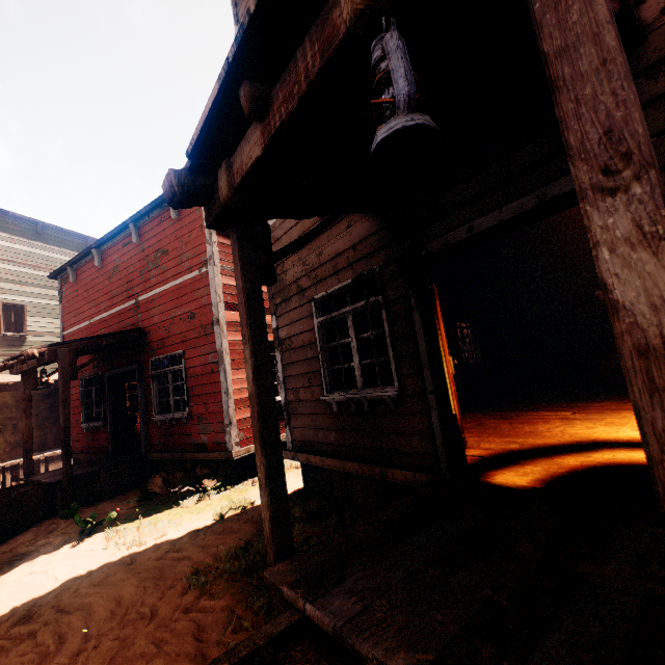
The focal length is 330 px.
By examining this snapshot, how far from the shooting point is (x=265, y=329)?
2.58 meters

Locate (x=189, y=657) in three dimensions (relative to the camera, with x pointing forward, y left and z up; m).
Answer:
(2.60, 1.12, -2.54)

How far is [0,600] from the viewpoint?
12.9 ft

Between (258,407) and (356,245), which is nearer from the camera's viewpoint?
(258,407)

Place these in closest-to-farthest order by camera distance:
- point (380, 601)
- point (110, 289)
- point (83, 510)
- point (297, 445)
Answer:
point (380, 601) < point (297, 445) < point (83, 510) < point (110, 289)

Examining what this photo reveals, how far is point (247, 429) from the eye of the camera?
725 cm

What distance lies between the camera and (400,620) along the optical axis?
156 cm

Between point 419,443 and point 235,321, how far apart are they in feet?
17.2

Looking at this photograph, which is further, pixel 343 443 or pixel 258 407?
pixel 343 443

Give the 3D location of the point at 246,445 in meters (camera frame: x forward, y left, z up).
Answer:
(7.13, 1.84, -2.42)

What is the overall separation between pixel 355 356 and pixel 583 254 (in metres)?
6.94

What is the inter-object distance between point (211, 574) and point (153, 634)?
27.4 inches

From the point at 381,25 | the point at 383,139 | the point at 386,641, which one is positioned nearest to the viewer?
the point at 383,139

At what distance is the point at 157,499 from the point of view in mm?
6664

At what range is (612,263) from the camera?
0.82m

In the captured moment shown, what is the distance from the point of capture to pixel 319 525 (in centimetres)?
426

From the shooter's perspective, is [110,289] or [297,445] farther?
[110,289]

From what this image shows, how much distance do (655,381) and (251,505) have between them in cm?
578

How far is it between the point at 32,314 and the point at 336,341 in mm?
16154

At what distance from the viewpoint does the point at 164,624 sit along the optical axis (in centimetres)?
293

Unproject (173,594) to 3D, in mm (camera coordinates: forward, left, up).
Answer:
(3301, 1583, -2605)

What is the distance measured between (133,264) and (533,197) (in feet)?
31.7

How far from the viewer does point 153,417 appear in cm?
837
